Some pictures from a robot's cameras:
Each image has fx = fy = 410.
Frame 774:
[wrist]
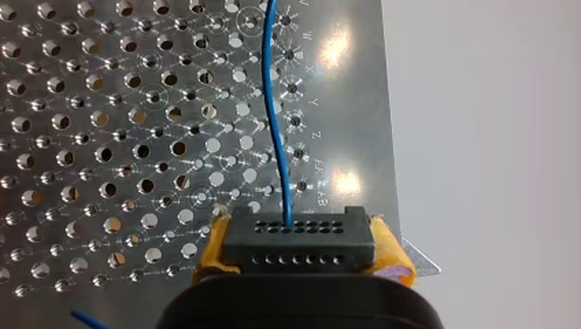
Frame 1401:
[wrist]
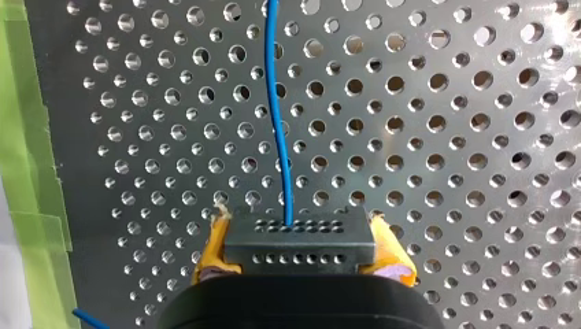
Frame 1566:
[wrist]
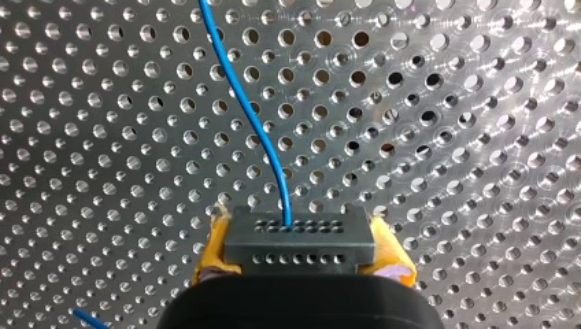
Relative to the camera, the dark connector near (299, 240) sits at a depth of 11.2 centimetres.
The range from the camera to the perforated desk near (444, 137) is 23.4 centimetres.
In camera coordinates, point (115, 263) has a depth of 30.5 centimetres.
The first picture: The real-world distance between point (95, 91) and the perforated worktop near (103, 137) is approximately 2.6 centimetres.
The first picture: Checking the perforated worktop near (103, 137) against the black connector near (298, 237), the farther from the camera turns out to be the perforated worktop.
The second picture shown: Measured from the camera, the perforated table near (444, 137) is 20.9 centimetres away.
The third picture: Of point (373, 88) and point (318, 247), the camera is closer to point (318, 247).
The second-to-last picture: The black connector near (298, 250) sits 11.1 centimetres from the camera.
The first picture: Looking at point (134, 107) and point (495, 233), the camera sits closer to point (134, 107).
